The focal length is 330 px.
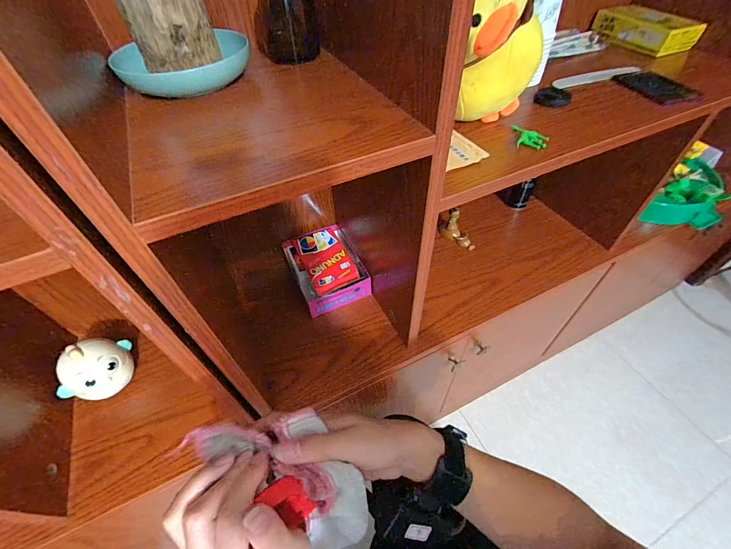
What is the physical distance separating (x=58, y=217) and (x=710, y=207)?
1.06m

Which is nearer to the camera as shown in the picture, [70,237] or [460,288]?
[70,237]

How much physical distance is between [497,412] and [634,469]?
39.7cm

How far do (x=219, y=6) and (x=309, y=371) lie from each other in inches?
21.10

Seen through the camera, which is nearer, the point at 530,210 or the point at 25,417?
the point at 25,417

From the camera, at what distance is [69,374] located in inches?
19.24

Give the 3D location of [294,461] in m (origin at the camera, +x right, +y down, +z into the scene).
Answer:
(-0.048, 0.127, 0.226)

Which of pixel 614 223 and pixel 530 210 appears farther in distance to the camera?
pixel 530 210

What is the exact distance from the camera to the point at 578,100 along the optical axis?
1.564 feet

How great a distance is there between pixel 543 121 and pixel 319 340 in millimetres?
497

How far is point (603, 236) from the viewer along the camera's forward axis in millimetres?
739

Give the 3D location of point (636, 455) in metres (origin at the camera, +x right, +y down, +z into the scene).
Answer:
(0.798, 0.532, 0.982)

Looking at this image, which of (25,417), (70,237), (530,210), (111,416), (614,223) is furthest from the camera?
(530,210)

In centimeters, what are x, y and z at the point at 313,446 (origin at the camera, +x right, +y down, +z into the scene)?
(-3.7, 12.3, 23.8)

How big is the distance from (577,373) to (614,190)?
2.205 ft

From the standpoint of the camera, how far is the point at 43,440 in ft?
1.55

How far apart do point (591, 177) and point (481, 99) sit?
1.607 feet

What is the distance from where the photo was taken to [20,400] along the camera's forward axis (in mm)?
460

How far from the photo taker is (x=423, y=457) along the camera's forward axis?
278mm

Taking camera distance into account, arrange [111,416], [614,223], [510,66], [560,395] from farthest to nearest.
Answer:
[560,395], [614,223], [111,416], [510,66]

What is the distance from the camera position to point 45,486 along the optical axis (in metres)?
0.45

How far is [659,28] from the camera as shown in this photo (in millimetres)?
571

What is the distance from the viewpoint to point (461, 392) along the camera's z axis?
3.236 feet
